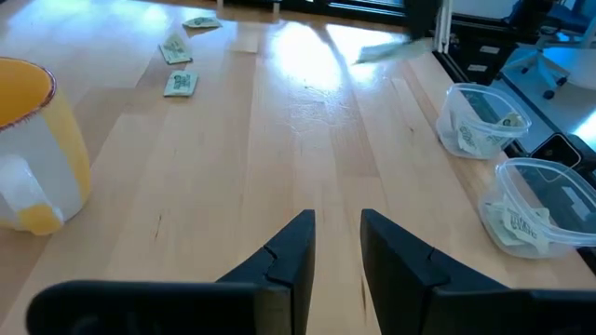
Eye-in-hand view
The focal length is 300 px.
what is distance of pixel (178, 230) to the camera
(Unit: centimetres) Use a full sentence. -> In this image, the depth of pixel (178, 230) is roughly 24.6cm.
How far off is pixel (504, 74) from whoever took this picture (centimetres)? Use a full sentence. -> From where the picture was taken, pixel (504, 74) is about 238.2cm away.
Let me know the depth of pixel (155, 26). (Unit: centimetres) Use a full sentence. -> The camera is separated from pixel (155, 26) by 47.7cm.
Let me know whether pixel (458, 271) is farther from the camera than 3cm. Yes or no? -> yes
